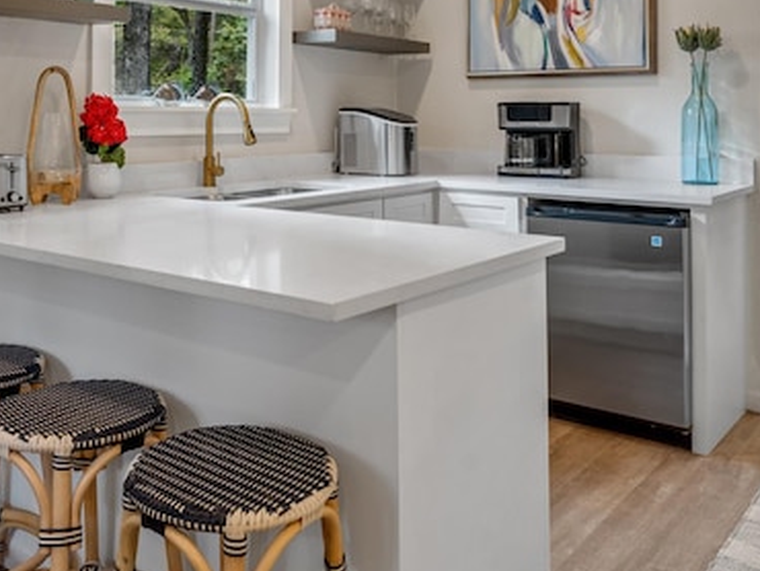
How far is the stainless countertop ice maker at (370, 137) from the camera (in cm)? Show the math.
Edges: (335, 140), (417, 140)
Physical size ≈ 36.7 cm
Size in the image = 417 - 335 = 82 px
Focal length ≈ 830 px
Depth = focal length · physical size / size in the image = 830 · 36.7 / 82 = 371.5 cm
